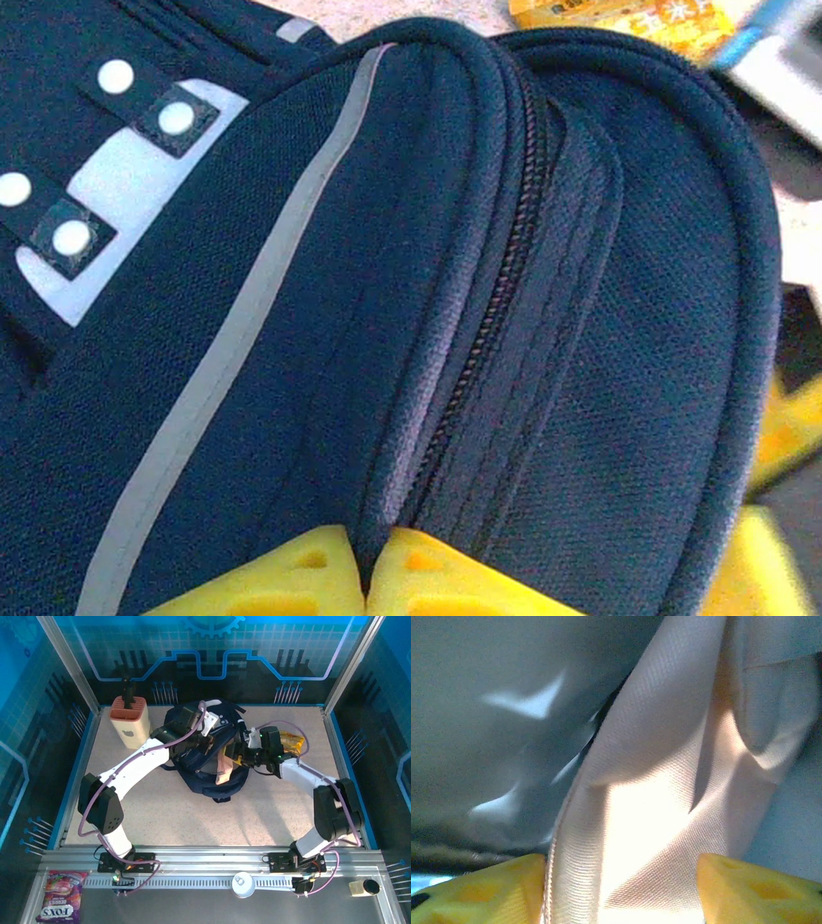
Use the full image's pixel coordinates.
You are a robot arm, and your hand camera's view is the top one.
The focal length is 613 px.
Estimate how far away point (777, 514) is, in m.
0.097
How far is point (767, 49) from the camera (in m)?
0.118
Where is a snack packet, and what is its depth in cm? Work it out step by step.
Pixel: (625, 1)
Endpoints: (510, 16), (731, 16)
Apparent size = 731 - 510 = 221 px
Physical size ≈ 13.4 cm
Depth = focal length · physical size / apparent size = 613 · 13.4 / 221 = 37.2 cm
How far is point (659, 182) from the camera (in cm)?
10.5
